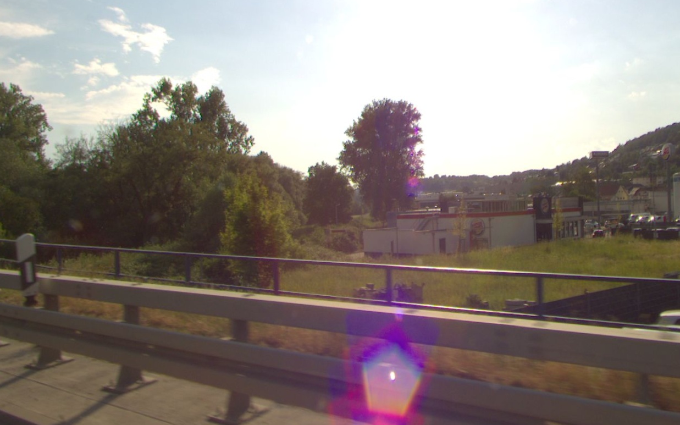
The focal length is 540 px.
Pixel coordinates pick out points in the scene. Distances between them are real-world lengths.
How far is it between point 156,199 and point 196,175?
9317 millimetres

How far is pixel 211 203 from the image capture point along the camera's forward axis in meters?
51.1

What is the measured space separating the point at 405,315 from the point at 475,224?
137 ft

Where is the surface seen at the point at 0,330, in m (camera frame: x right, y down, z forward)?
(-3.15, 1.06, 5.46)

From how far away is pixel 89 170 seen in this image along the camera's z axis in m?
72.4

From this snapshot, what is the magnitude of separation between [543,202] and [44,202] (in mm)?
59843

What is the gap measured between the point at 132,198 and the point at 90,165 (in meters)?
8.34

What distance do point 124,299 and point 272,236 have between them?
1137 cm

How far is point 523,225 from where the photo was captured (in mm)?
59903

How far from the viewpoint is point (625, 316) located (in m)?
15.0

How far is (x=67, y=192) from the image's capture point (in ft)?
241

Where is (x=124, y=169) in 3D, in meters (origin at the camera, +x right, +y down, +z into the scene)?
(-27.49, -5.33, 73.45)

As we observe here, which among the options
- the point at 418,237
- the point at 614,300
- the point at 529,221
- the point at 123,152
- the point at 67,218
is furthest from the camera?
the point at 123,152

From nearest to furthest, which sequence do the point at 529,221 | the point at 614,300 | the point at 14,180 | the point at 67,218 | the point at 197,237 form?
the point at 614,300 → the point at 197,237 → the point at 529,221 → the point at 67,218 → the point at 14,180

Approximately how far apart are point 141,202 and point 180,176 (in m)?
9.41

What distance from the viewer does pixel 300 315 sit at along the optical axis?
2003 centimetres

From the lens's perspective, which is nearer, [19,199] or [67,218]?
[19,199]

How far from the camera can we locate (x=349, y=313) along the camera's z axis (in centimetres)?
1483

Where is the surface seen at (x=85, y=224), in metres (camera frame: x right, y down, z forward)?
(-32.65, 1.51, 74.46)

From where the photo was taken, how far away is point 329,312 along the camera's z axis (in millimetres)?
14778

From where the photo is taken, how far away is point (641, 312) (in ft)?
50.3

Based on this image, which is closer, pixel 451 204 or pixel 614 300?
pixel 614 300

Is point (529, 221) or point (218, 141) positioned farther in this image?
point (218, 141)
